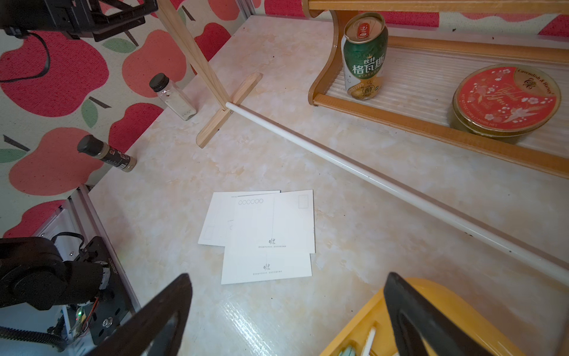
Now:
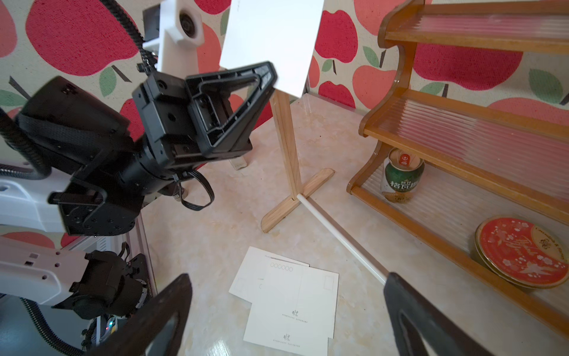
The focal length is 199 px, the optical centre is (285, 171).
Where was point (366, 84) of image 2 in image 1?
out of view
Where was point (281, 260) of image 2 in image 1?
[249, 196]
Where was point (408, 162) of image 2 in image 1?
[368, 31]
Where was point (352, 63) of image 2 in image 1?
out of view
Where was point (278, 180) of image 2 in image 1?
[234, 116]
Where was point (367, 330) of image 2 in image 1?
[349, 234]
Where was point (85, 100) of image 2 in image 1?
moved
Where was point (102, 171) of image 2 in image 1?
moved
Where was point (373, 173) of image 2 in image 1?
[336, 77]
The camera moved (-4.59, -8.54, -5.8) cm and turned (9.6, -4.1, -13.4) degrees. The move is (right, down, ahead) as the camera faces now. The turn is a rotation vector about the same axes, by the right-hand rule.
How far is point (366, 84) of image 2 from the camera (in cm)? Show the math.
Same point in image 1: out of view, so can't triangulate
Depth by eye ≈ 62.0 cm
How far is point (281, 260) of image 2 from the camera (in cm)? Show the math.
Same point in image 1: (249, 196)
Lens distortion: small, but non-square pixels can throw off triangulation
Depth by eye ≈ 41.7 cm
